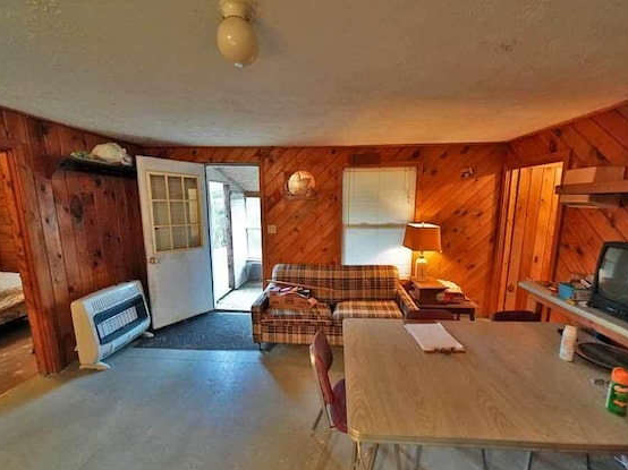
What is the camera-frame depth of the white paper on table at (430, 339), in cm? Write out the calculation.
Opposite edges: (404, 324), (464, 350)
Physical size parallel to the image plane ≈ 39.2 cm
Apparent size = sqrt((464 - 404)^2 + (350 - 324)^2) = 65 px
Focal length ≈ 270 px
Depth = focal length * physical size / apparent size = 270 * 39.2 / 65 = 162.8 cm
